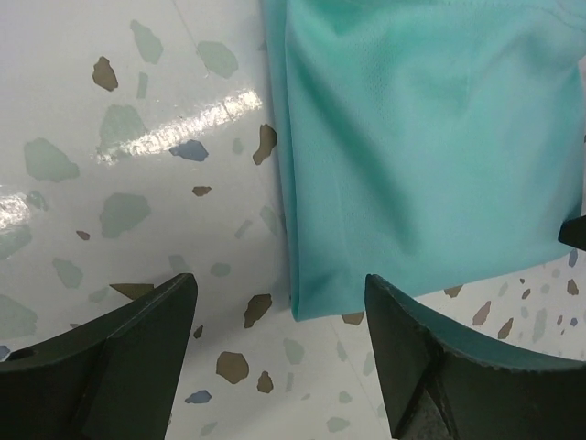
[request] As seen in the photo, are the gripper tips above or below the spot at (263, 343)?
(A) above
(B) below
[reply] (A)
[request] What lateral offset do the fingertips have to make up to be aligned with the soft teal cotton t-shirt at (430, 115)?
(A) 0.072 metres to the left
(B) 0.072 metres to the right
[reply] (B)
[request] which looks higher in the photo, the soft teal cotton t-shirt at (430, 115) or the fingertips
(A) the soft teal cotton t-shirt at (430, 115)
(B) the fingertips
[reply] (A)
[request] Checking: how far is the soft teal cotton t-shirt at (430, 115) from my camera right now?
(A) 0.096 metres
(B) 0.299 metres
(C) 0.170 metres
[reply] (C)
